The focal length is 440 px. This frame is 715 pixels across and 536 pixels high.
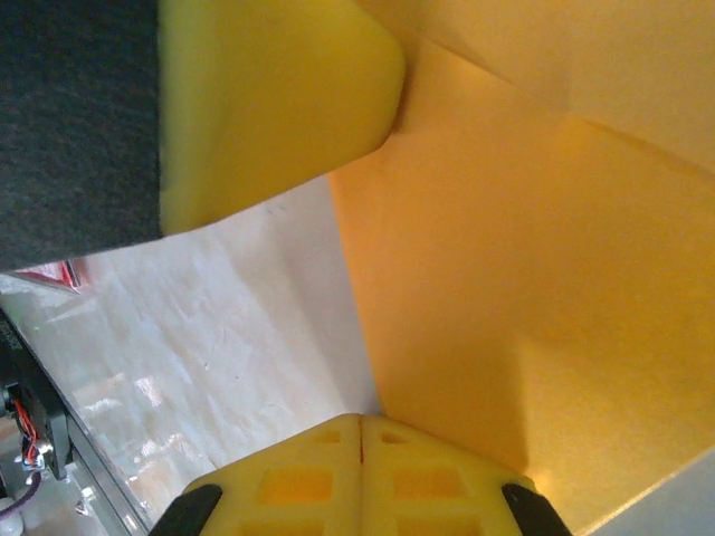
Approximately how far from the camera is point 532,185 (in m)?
0.060

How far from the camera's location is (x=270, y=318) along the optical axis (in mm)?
108

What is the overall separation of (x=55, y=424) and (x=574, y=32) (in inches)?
13.76

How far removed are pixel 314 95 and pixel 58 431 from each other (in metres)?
0.333

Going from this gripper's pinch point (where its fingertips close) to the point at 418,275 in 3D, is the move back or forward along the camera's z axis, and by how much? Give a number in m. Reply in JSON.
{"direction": "back", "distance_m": 0.018}

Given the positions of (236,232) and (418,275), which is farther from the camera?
(236,232)

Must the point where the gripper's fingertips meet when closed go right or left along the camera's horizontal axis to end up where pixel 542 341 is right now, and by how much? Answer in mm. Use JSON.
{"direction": "right", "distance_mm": 26}

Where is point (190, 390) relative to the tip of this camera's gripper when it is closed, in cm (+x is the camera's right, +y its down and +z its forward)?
(-5.8, 0.5, 5.6)

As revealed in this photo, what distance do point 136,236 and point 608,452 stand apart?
0.068 metres

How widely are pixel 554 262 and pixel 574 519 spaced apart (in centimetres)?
4.0

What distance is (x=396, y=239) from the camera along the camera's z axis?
7.7cm

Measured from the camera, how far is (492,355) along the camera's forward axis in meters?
0.070

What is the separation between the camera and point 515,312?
0.066 metres

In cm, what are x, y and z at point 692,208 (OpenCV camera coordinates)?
(3.8, -0.7, 4.9)

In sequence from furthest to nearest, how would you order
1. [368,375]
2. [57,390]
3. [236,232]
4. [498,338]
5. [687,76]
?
1. [57,390]
2. [236,232]
3. [368,375]
4. [498,338]
5. [687,76]

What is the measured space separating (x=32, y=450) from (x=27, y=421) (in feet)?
0.088

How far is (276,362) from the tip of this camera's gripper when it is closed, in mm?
30

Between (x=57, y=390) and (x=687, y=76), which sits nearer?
(x=687, y=76)

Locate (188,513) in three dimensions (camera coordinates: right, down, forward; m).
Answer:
(-0.022, 0.032, 0.057)

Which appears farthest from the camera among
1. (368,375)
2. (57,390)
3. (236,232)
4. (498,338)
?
(57,390)

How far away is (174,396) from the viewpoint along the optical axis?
0.522ft

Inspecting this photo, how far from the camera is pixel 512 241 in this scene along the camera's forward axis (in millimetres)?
64

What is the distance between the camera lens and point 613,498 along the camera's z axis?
0.062 meters

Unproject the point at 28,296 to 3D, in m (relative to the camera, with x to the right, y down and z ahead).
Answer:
(-0.213, 0.015, 0.281)

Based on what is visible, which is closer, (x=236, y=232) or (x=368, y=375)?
(x=368, y=375)

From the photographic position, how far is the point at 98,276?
0.604 ft
